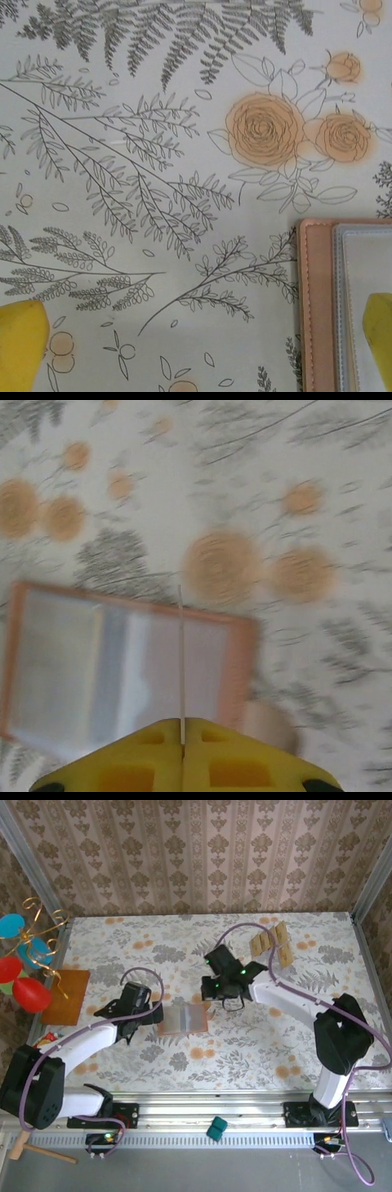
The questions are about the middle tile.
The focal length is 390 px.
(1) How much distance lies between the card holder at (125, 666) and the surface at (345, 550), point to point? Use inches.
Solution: 5.3 in
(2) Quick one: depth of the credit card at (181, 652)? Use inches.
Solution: 8.4 in
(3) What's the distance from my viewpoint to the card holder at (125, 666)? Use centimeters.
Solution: 22.4 cm
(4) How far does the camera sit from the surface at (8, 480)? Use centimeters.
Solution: 25.2 cm
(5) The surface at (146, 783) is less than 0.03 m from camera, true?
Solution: nope
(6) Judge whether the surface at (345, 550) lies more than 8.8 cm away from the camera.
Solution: yep
